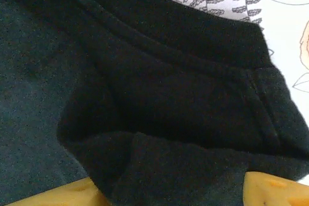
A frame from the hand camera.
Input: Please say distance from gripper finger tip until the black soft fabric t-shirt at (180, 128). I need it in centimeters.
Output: Approx. 2.7 cm
